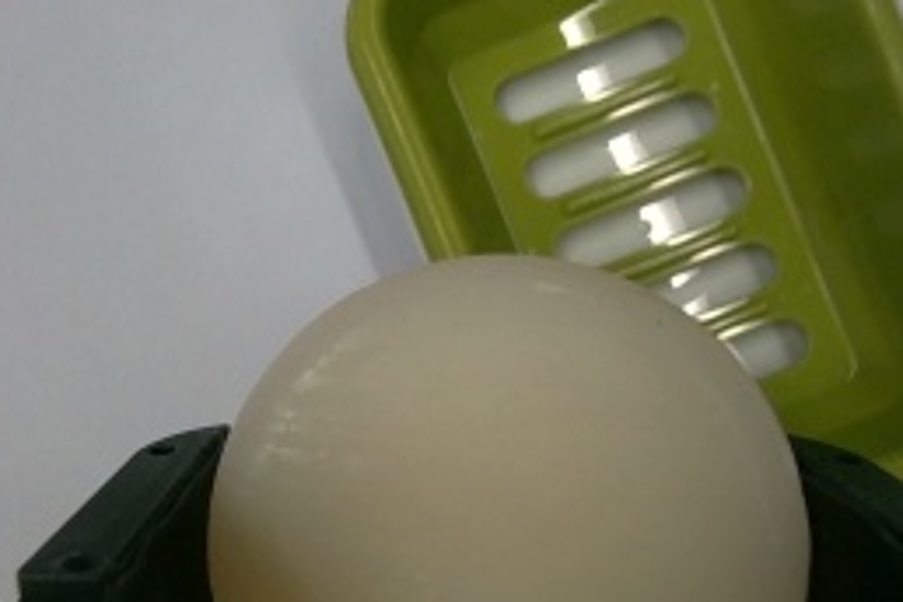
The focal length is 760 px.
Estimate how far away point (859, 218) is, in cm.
15.3
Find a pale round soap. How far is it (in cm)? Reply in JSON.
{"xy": [512, 523], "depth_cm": 7.5}
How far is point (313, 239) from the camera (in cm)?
17.3
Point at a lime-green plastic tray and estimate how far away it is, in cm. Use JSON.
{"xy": [834, 211], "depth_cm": 15.7}
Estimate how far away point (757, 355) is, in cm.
16.5
